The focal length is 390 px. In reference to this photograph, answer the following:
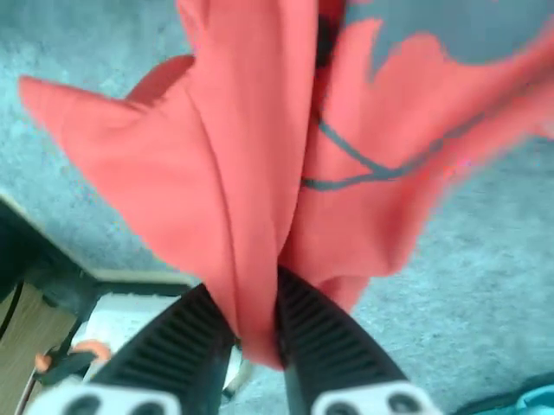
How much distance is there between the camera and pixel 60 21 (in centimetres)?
15.1

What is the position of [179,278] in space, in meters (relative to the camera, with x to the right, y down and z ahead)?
(-0.063, 0.043, 0.234)

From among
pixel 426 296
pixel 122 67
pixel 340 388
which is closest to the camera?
pixel 340 388

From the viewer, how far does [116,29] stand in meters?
0.151

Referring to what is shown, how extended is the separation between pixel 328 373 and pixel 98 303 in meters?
0.206

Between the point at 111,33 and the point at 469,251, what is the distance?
189 mm

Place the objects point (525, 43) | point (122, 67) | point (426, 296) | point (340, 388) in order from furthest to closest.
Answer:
point (426, 296), point (122, 67), point (525, 43), point (340, 388)

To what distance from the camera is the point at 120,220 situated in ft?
0.692

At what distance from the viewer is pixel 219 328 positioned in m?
0.102

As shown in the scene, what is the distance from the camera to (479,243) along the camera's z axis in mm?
193

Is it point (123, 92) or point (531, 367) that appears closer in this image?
point (123, 92)

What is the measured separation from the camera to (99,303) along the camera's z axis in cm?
24.5

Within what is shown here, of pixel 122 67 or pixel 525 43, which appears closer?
pixel 525 43

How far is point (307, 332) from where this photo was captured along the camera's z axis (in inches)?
3.90

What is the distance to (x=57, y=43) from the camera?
0.157 meters

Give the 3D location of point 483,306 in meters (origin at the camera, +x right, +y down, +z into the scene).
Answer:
(0.110, 0.055, 0.218)

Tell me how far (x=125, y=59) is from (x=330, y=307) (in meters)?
0.127

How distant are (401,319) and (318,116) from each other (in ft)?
0.468

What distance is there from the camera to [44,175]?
0.648ft

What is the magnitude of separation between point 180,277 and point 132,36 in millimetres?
136

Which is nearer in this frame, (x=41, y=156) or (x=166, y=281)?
(x=41, y=156)

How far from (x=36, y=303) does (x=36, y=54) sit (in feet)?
0.583

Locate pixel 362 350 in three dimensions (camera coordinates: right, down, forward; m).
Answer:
(0.018, 0.033, 0.091)
